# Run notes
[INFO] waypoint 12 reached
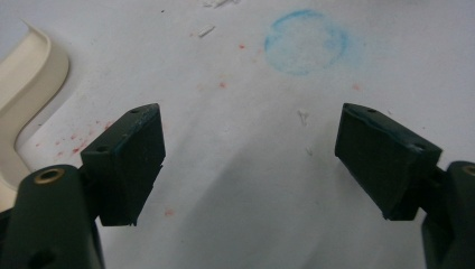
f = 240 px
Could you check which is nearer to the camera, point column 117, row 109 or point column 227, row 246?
point column 227, row 246

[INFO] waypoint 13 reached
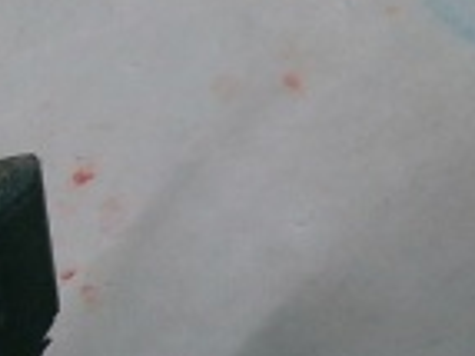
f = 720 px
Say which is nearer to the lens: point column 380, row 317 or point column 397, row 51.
point column 380, row 317

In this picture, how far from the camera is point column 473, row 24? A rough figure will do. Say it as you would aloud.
thirteen centimetres

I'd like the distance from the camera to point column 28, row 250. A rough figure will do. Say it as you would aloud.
ten centimetres

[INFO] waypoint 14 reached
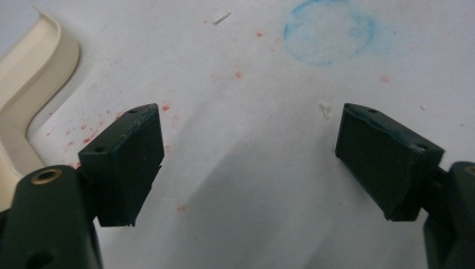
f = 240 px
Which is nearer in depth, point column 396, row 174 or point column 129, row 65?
point column 396, row 174

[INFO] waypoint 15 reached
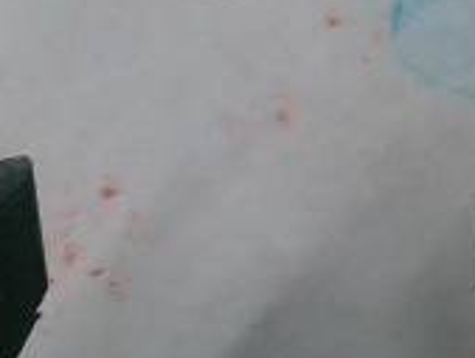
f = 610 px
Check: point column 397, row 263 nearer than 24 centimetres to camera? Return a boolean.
true

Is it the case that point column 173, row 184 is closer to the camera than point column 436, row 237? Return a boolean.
false

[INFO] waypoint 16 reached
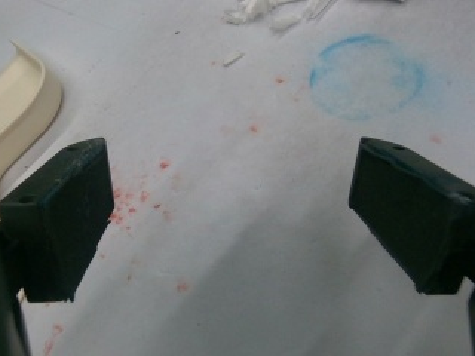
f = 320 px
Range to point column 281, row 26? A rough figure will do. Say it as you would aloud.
eighteen centimetres

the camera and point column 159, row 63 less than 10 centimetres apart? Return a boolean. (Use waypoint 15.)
false

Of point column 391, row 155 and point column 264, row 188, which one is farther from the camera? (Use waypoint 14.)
point column 264, row 188

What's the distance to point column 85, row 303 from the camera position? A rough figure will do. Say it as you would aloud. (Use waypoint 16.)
thirteen centimetres

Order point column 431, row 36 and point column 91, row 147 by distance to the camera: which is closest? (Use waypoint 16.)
point column 91, row 147

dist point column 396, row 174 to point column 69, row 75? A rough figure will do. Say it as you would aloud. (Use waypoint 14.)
twenty-one centimetres

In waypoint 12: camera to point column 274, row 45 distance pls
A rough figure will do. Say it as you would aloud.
fifteen centimetres

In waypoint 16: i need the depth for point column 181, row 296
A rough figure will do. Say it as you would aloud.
twelve centimetres

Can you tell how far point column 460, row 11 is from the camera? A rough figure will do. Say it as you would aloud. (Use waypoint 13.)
fourteen centimetres

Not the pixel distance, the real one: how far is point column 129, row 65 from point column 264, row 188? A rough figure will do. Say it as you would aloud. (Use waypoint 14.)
thirteen centimetres

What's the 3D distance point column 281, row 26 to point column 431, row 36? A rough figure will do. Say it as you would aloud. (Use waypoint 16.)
seven centimetres

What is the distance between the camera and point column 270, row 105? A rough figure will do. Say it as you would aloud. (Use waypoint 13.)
fourteen centimetres

